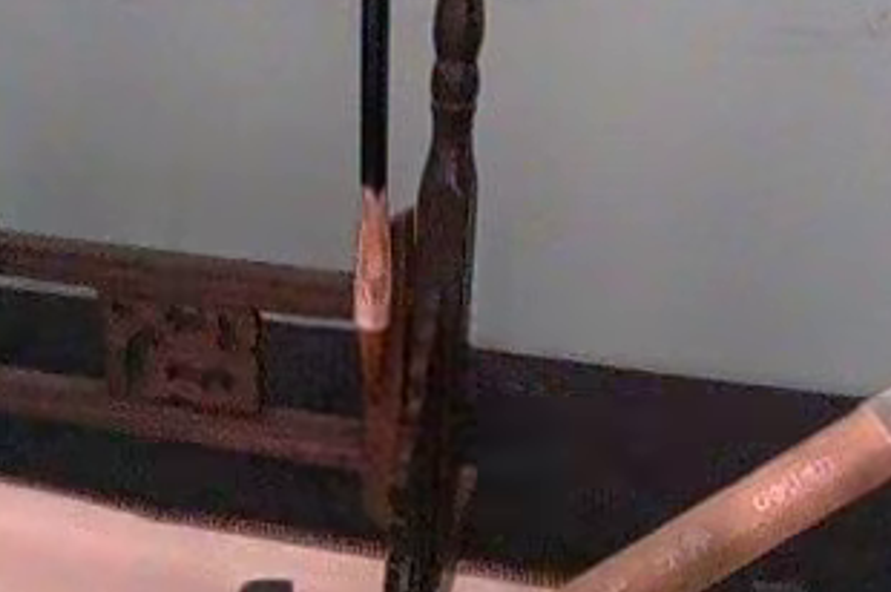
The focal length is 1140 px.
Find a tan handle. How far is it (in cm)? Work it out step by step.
Position in the image: (852, 458)
Opposite edges: (678, 515), (718, 581)
Size in pixels = sqrt((718 - 678)^2 + (581 - 515)^2) = 77 px
True size: about 1.4 cm
Distance from the camera = focal length * true size / size in pixels = 1140 * 1.4 / 77 = 20.7 cm
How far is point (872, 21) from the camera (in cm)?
42.3
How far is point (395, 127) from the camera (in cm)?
48.1
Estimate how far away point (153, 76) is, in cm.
49.5
